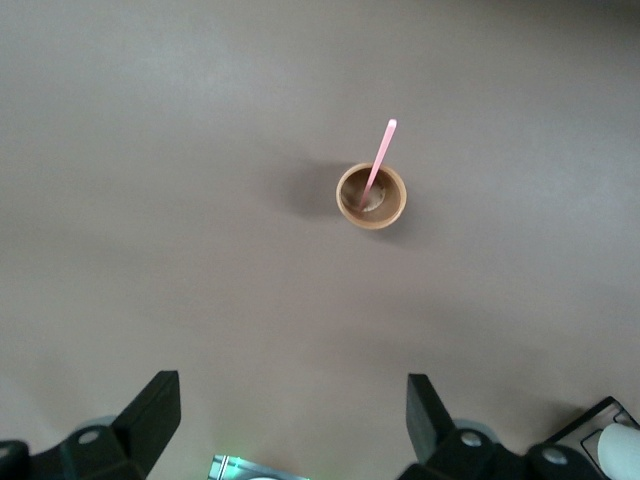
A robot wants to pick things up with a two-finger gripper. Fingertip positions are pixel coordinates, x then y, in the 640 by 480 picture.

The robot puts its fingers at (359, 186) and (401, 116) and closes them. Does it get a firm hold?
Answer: Yes

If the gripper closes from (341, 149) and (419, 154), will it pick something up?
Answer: No

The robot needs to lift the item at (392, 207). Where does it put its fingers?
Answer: [[331, 197], [400, 170]]

